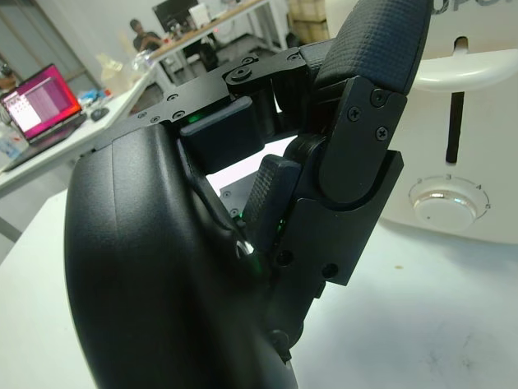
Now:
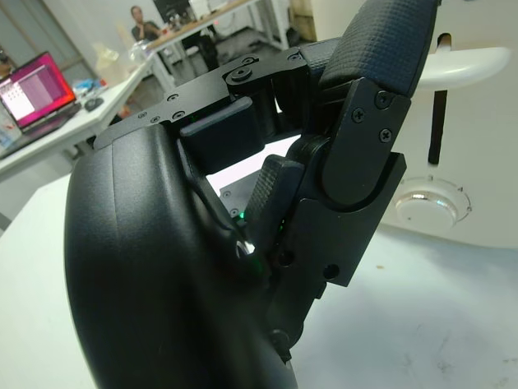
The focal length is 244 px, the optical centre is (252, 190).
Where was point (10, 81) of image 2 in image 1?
[16, 93]
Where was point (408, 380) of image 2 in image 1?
[433, 378]
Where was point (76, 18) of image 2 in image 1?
[79, 30]
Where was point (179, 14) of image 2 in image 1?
[180, 23]
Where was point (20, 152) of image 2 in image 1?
[27, 163]
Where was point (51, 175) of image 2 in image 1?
[58, 186]
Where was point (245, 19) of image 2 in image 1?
[245, 26]
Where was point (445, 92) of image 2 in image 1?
[462, 94]
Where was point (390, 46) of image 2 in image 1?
moved
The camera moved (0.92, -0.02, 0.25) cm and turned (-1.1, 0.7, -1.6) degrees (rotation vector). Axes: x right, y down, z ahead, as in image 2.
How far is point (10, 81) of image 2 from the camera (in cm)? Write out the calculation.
Match in image 1: (16, 93)
Lens distortion: too large to triangulate
Estimated depth ≈ 94.6 cm
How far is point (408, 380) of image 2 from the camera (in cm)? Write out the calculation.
Match in image 1: (433, 378)
Lens distortion: too large to triangulate
Estimated depth ≈ 12.3 cm
